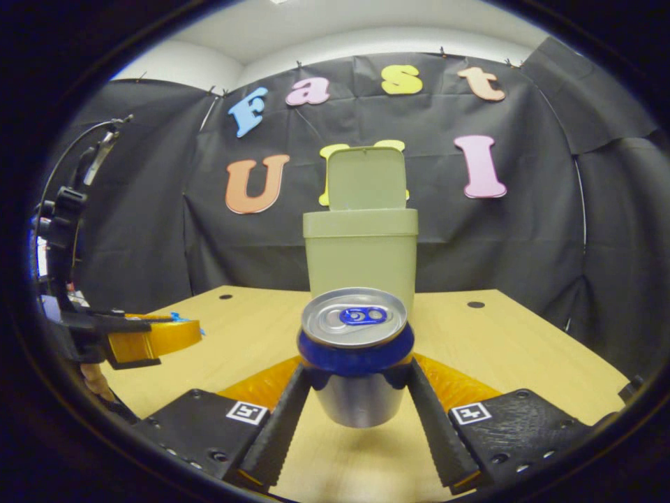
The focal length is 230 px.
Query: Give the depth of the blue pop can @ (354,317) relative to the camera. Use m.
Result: 0.111 meters.
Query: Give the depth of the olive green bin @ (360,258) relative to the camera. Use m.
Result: 0.364 meters.
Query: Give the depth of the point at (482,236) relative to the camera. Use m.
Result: 0.673 meters.
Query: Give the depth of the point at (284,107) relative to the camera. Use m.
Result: 0.880 meters.
